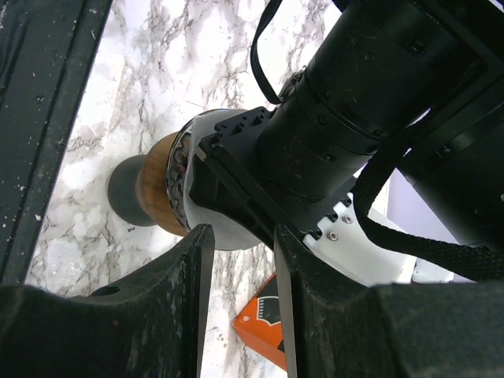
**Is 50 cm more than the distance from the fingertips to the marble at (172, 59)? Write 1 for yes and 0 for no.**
1

